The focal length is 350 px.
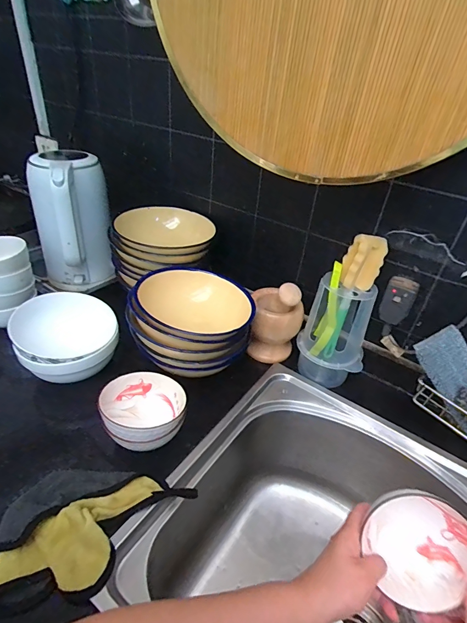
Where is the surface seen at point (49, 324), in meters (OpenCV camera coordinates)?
(-0.305, 0.021, 0.584)

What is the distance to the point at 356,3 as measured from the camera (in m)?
0.350

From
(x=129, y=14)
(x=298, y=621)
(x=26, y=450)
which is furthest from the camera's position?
(x=26, y=450)

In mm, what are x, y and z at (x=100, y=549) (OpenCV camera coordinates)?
(-141, 253, 376)

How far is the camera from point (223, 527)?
1.877ft

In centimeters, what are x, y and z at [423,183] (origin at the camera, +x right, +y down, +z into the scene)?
(26.7, -18.0, 49.5)

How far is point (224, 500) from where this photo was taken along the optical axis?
57.2cm

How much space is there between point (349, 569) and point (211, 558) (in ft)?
0.877

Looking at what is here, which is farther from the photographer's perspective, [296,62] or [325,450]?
[325,450]

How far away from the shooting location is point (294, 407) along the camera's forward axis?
585 mm

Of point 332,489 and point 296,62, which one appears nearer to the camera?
point 296,62

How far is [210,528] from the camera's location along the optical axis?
1.843 ft

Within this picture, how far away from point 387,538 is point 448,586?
2.53 inches

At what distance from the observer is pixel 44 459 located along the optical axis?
0.601 metres

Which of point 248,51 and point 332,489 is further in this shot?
point 332,489

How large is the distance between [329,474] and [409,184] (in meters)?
0.485

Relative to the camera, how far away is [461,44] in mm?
336

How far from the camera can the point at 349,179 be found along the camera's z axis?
0.439 meters

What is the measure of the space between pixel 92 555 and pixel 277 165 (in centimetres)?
50.1

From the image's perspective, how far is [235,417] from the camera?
0.546 m

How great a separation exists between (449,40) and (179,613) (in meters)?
0.576

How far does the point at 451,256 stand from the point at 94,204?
64.3 centimetres

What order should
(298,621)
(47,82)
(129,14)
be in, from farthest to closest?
(47,82) > (129,14) > (298,621)
